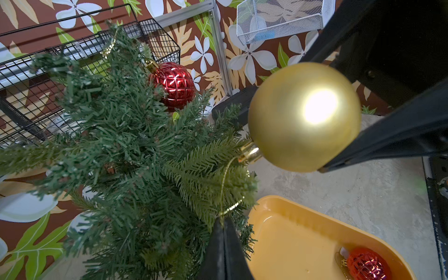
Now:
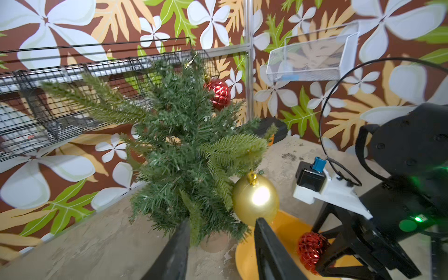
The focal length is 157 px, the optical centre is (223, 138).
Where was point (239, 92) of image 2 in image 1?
[210, 64]
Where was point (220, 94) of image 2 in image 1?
[177, 85]
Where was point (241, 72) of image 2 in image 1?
[208, 39]
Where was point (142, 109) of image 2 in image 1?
[48, 146]
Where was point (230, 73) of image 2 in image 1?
[195, 43]
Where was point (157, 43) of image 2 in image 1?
[84, 19]
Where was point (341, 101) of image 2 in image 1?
hidden
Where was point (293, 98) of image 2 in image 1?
[271, 60]
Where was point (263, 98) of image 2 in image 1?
[238, 66]
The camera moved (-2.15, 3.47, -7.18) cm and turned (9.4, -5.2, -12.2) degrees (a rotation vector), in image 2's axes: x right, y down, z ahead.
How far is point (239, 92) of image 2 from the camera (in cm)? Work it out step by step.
In image 1: (210, 64)
Lens distortion: small, but non-square pixels can throw off triangulation
Depth ≈ 88.3 cm
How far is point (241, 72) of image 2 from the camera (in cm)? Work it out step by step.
In image 1: (208, 39)
Lens distortion: small, but non-square pixels can throw off triangulation
Depth ≈ 85.3 cm
